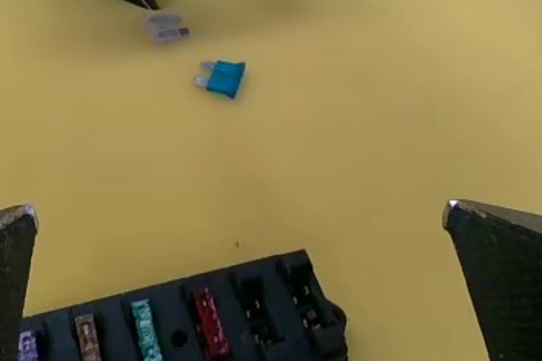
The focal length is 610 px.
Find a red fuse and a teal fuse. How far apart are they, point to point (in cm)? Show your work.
Red fuse: at (217, 347), depth ≈ 15.9 cm
Teal fuse: at (153, 360), depth ≈ 15.5 cm
Difference in the image plane ≈ 1.7 cm
Depth difference = 15.9 − 15.5 = 0.4 cm
Distance = √(difference in the image plane² + depth difference²) = √(1.7² + 0.4²) = 1.7 cm
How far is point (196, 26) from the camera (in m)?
0.26
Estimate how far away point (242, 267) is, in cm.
17.8
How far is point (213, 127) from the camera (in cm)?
23.3
